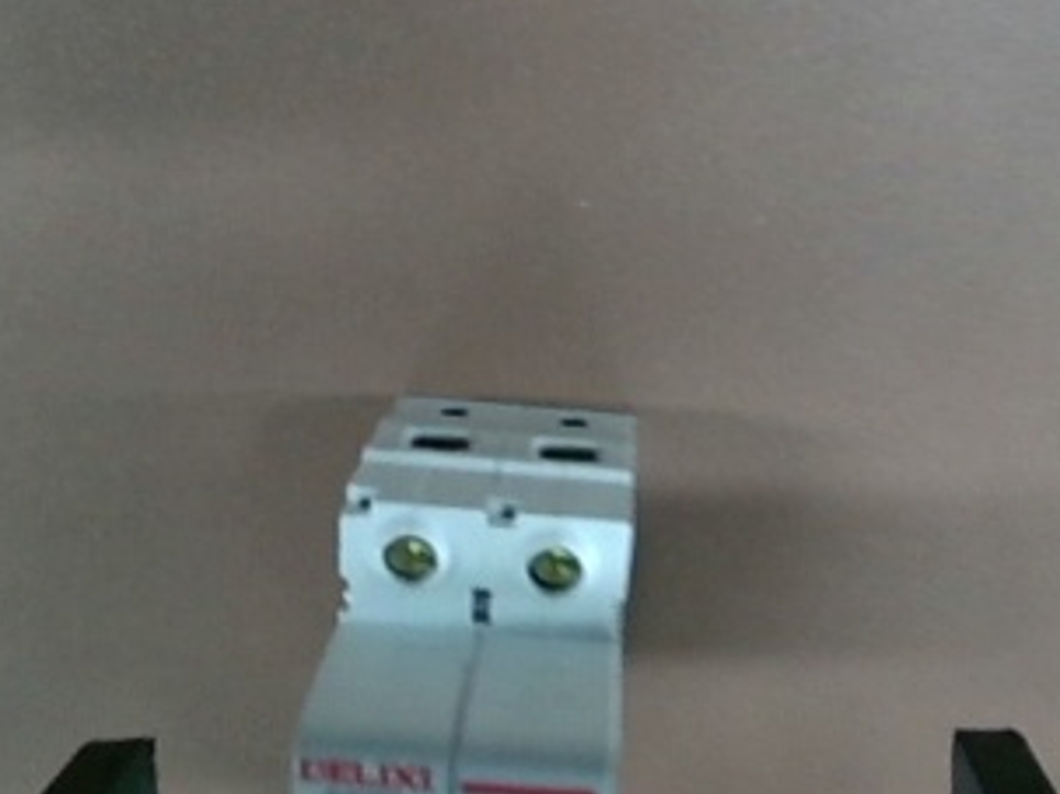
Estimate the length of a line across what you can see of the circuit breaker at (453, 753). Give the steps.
True size ~ 3.5 cm
Endpoints: (300, 743), (618, 764)
Size in pixels = sqrt((618 - 300)**2 + (764 - 743)**2) = 319 px
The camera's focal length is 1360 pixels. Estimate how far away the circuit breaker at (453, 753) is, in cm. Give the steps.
Depth = focal length * true size / size in pixels = 1360 * 3.5 / 319 = 14.9 cm
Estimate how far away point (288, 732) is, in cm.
21.7
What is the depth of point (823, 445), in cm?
20.3
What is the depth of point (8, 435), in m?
0.204
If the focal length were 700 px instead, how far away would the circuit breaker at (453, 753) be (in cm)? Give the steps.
Depth = focal length * true size / size in pixels = 700 * 3.5 / 319 = 7.7 cm
